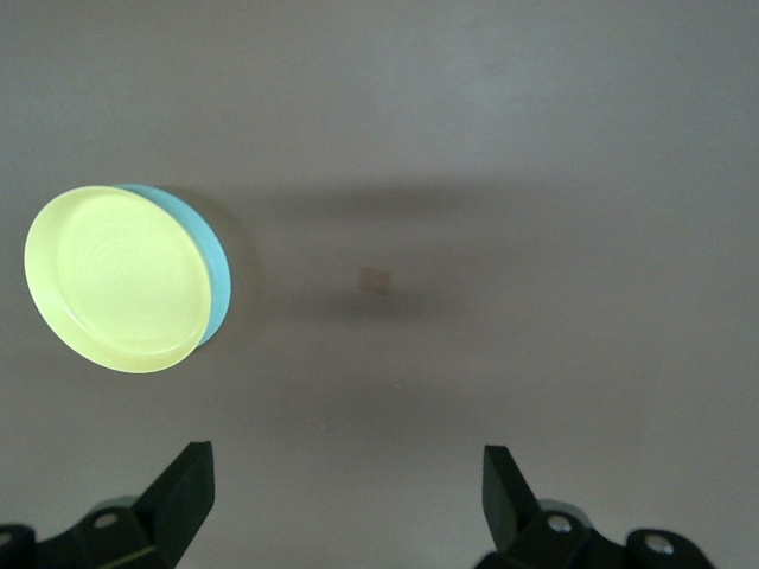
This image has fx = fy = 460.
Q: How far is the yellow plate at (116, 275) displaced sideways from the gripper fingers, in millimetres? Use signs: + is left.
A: +251
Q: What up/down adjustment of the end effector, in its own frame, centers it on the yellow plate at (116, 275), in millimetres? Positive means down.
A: -36
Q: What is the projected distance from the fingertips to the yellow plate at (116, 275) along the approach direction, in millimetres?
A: 299
